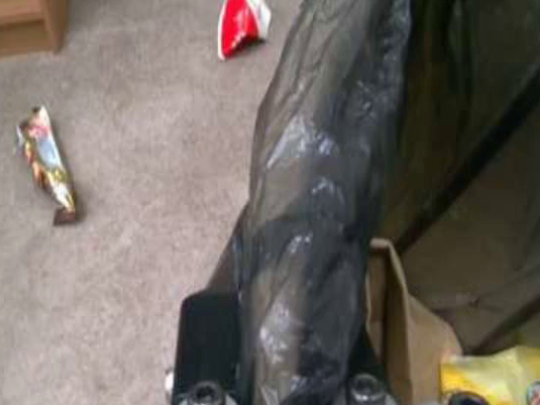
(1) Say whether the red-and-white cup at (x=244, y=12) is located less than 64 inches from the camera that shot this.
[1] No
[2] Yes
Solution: 2
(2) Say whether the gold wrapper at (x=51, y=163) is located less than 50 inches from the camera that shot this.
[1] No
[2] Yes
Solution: 2
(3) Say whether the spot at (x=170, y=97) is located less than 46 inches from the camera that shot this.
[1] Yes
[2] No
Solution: 1
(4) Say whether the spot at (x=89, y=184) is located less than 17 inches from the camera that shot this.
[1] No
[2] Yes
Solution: 1
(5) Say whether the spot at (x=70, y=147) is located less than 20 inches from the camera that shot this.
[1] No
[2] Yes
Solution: 1
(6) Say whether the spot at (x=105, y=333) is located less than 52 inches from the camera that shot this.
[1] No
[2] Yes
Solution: 2
